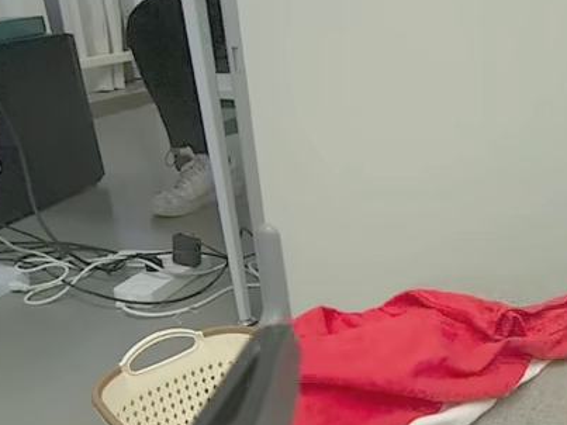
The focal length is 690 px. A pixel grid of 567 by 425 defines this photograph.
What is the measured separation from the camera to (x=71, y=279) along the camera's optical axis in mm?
1700

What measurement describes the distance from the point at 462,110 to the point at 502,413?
590 mm

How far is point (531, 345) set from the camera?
1.296ft

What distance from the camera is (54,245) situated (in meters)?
1.933

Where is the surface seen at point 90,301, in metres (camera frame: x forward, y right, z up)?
(1.591, -0.402, -0.198)

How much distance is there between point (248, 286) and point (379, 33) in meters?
0.591

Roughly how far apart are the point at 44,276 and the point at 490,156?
1198 mm

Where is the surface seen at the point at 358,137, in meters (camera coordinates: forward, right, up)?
(0.994, 0.106, 0.105)

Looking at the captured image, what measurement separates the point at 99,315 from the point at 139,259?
0.201 meters

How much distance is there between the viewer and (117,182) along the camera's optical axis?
2.544 meters

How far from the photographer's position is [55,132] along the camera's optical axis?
230.3 centimetres

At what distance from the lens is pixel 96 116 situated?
12.046 feet

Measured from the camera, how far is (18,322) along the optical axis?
1543 millimetres

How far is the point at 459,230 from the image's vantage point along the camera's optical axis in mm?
945

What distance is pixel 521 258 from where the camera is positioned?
0.901m

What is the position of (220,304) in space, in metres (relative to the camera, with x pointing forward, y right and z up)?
(1.483, -0.127, -0.194)
